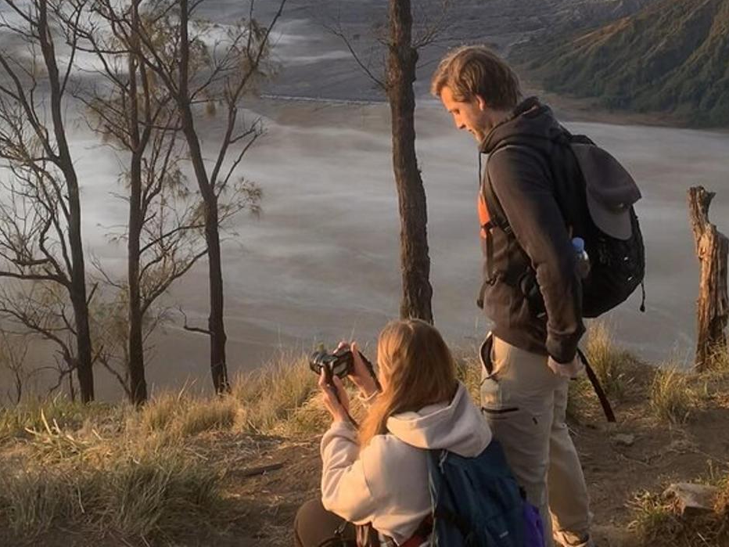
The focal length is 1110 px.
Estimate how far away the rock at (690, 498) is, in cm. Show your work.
Edges: (663, 494), (717, 494)
Actual size ~ 19.2 cm
Size in pixels = 717 - 663 = 54 px
Distance = focal length * actual size / size in pixels = 1110 * 19.2 / 54 = 394.7 cm
